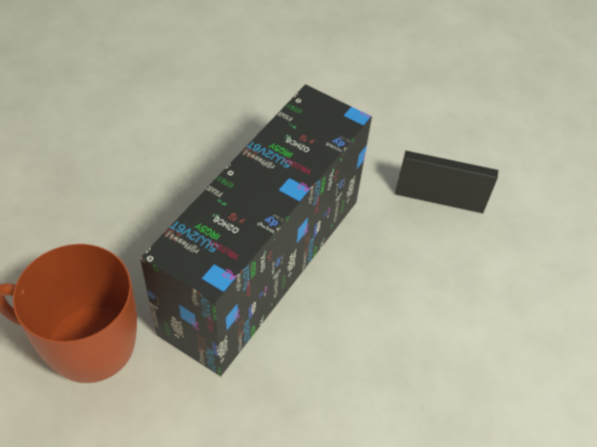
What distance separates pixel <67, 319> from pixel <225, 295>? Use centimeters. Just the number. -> 18.7
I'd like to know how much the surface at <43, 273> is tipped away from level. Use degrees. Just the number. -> 89
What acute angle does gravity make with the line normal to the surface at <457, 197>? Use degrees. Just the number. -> 90
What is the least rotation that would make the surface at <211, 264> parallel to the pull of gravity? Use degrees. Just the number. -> 90
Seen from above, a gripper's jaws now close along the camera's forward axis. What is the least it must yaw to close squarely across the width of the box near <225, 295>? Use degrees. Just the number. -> 57
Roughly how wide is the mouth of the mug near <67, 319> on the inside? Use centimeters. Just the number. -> 8.5
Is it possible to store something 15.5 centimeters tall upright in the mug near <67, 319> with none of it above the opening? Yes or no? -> no
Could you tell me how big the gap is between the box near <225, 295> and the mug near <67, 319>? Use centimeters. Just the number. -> 1.1
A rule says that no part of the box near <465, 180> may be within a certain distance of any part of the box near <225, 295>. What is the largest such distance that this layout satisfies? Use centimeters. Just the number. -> 4.1
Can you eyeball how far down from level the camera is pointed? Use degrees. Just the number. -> 54
